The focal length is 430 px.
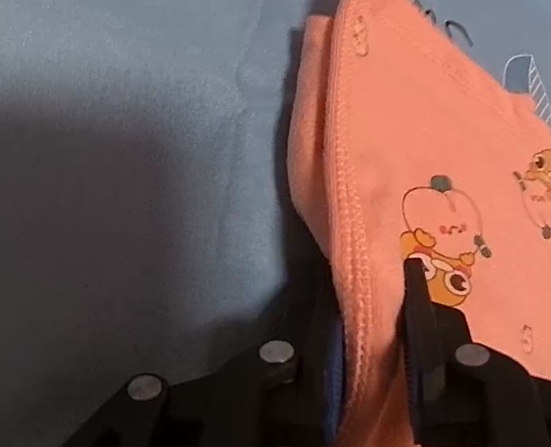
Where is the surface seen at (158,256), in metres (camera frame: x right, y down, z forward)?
(-0.030, 0.009, 0.107)

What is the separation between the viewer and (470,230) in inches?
5.55

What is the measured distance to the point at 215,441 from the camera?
63 millimetres

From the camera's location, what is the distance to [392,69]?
0.139 m

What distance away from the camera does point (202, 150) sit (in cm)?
11.7

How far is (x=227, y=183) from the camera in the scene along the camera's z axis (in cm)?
12.0

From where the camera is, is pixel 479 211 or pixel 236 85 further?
pixel 479 211

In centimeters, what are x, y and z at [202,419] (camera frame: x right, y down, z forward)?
(-1.5, 3.5, 7.2)

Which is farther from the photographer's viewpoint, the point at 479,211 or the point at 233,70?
the point at 479,211

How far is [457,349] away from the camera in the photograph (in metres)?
0.077

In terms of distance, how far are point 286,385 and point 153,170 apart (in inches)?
2.50

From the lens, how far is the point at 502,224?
15.4cm

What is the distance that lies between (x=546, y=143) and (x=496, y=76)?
0.047 m

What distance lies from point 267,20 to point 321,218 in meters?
0.070

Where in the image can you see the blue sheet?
(27, 19)

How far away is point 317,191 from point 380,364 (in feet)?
0.161

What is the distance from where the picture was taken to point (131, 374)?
0.098 meters
